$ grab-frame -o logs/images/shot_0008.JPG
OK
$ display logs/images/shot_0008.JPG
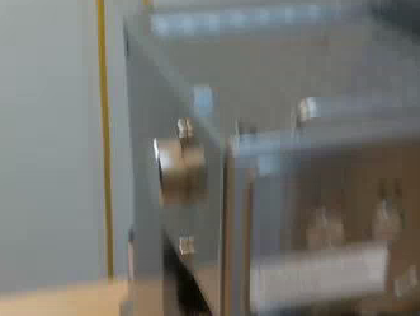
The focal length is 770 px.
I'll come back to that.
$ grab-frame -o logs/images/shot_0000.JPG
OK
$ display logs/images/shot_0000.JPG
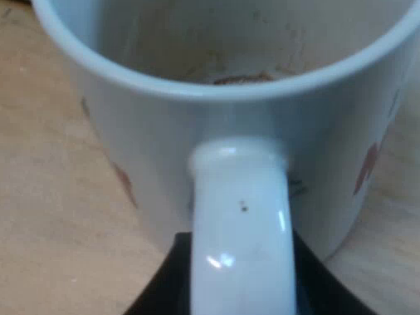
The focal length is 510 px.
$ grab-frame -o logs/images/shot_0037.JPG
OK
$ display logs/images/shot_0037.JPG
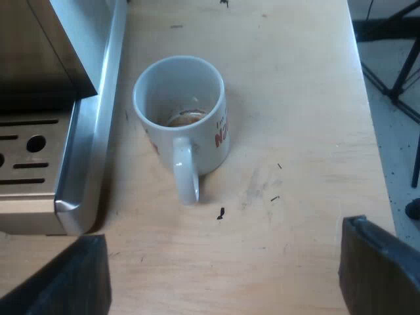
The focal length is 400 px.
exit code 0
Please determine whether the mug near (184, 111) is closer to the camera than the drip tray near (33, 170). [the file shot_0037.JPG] no
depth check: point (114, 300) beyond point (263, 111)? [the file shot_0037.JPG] no
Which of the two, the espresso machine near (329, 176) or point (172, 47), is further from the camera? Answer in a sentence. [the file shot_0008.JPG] Point (172, 47) is further away.
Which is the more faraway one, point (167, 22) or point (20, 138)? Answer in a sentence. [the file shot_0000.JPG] The farther one is point (20, 138).
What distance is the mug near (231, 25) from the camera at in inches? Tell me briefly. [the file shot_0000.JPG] About 6.4 inches.
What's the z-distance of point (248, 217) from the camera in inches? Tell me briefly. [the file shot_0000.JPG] Maybe 3.3 inches.
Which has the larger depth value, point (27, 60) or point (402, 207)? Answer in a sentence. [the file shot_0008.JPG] Point (27, 60), it's more distant.
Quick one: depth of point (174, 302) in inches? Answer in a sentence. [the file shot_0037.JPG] I'd say 14.3 inches.
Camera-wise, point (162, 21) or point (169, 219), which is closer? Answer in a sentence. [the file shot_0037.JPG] The closer one is point (169, 219).
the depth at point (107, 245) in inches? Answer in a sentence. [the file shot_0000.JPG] It's 6.8 inches away.
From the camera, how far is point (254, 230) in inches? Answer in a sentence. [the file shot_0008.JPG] The camera is 13.6 inches from point (254, 230).
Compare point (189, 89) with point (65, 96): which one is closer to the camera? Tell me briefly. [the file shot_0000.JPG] Closer: point (189, 89)
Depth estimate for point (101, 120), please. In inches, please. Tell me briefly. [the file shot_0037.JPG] Maybe 16.2 inches.
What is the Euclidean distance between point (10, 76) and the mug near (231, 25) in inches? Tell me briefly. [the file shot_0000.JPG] Roughly 4.2 inches in a straight line.
